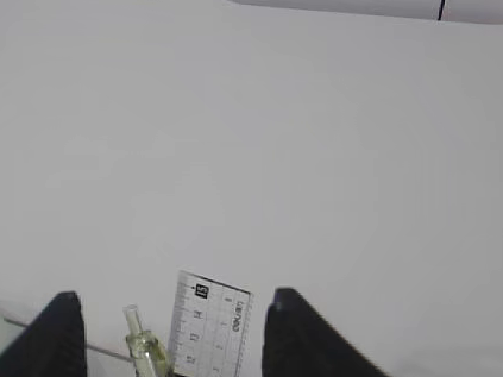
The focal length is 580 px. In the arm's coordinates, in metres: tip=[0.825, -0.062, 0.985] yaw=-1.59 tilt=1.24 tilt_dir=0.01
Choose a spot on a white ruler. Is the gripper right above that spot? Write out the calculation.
White ruler: pixel (211, 327)
Where the gripper would land: below the picture
Offset right in the picture ~ 0.009 m
Offset up in the picture ~ 0.051 m
Picture right, in the arm's axes = (cos(yaw), sin(yaw)) = (cos(-1.59), sin(-1.59)) = (-0.019, -1.000)
Picture up, in the arm's axes = (-sin(yaw), cos(yaw)) = (1.000, -0.019)
Move = offset right * picture right + offset up * picture up = 0.009 * (-0.019, -1.000) + 0.051 * (1.000, -0.019) = (0.051, -0.010) m
New position = tip + move = (0.825, -0.062) + (0.051, -0.010) = (0.876, -0.072) m
Length of the move = sqrt(0.051**2 + (-0.010)**2) = 0.052 m
Lined up (within 0.02 m)? 0.052 >= 0.02, so no
